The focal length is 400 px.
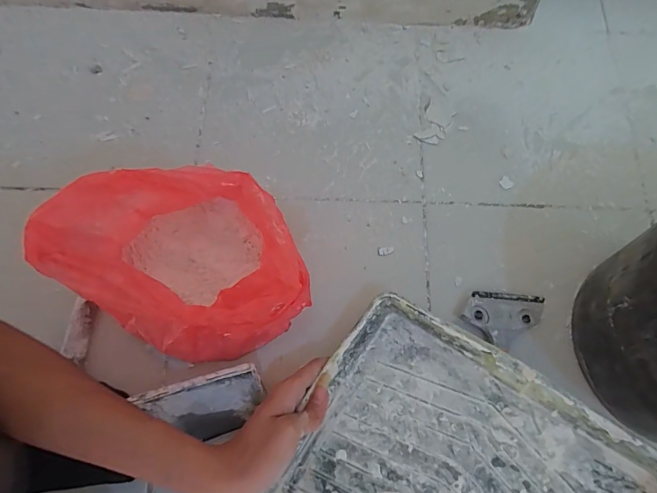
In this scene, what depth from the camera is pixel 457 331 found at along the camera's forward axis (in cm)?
37.1

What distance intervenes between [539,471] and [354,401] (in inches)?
6.69

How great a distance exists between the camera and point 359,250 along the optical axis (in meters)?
0.504

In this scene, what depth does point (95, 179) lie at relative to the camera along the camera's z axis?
0.389 meters

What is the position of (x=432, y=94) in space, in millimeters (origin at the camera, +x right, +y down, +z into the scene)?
(150, -219, 573)

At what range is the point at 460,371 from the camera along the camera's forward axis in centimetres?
38.2

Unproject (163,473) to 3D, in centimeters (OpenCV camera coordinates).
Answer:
(-13.0, 17.8, 32.6)

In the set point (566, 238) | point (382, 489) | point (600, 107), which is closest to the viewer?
point (382, 489)

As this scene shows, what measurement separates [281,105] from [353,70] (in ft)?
0.389

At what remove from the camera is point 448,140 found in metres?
0.550

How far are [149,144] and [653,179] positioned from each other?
68.1 cm

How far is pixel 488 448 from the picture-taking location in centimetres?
34.9

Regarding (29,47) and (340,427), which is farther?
(29,47)

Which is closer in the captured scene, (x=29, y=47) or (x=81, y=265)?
(x=81, y=265)

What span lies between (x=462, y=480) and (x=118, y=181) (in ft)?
1.366

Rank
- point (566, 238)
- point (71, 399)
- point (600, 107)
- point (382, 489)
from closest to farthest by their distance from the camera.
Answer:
point (71, 399) → point (382, 489) → point (566, 238) → point (600, 107)

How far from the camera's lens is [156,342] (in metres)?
0.442

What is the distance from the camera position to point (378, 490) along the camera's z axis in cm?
36.6

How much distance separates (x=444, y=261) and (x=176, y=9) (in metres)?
0.538

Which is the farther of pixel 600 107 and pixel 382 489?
pixel 600 107

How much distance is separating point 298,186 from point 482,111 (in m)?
0.284

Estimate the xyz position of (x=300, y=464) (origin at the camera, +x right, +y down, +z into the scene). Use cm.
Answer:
(-2.7, 21.3, 39.8)

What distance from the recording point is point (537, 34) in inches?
23.85
